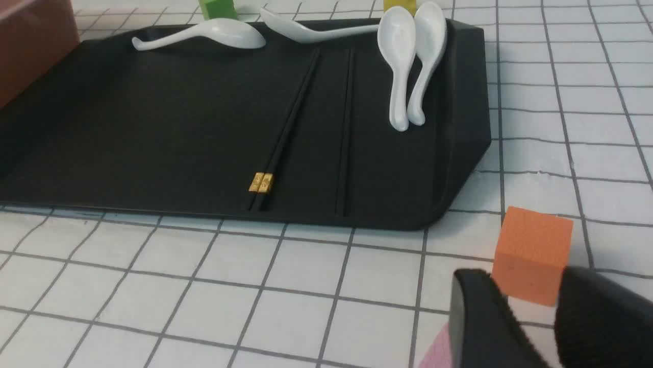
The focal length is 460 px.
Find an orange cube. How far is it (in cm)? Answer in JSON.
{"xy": [532, 252], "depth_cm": 23.0}
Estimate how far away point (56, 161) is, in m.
0.400
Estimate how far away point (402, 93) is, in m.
0.392
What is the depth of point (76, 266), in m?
0.316
